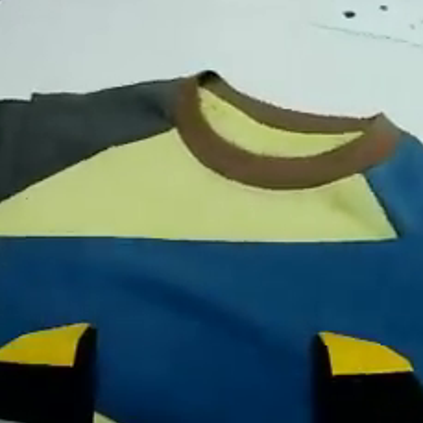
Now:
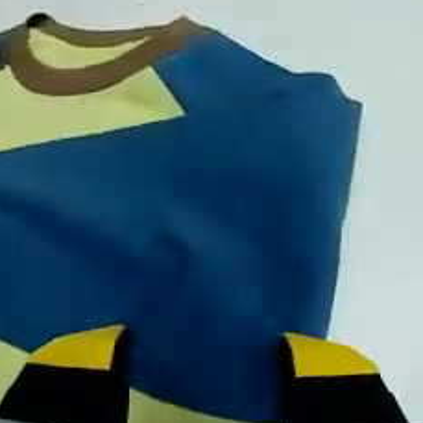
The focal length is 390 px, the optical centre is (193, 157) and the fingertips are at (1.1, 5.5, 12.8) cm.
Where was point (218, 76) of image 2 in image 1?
out of view
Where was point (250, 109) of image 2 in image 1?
out of view
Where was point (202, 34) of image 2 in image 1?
[405, 140]
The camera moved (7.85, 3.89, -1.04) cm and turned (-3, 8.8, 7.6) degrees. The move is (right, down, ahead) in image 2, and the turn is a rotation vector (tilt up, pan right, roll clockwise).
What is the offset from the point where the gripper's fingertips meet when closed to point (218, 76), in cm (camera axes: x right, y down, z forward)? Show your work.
Same point in image 1: out of view, so can't triangulate
Estimated depth ≈ 20.1 cm
Right of the camera = (x − centre x) × depth ÷ focal length = (218 − 193) × 20.1 ÷ 390 = 1.3 cm
Down from the camera = (y − centre y) × depth ÷ focal length = (76 − 157) × 20.1 ÷ 390 = -4.2 cm
From the fingertips = (right, down, depth) − fingertips = (1.3, -4.2, 20.1) − (1.1, 5.5, 12.8) = (0.2, -9.7, 7.3) cm
If I closed now, would that point be between the fingertips? no
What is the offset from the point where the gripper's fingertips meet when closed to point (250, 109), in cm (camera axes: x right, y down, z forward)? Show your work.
Same point in image 1: out of view, so can't triangulate
Estimated depth ≈ 18.6 cm
Right of the camera = (x − centre x) × depth ÷ focal length = (250 − 193) × 18.6 ÷ 390 = 2.7 cm
Down from the camera = (y − centre y) × depth ÷ focal length = (109 − 157) × 18.6 ÷ 390 = -2.3 cm
From the fingertips = (right, down, depth) − fingertips = (2.7, -2.3, 18.6) − (1.1, 5.5, 12.8) = (1.6, -7.8, 5.8) cm
If I closed now, would that point be between the fingertips? no
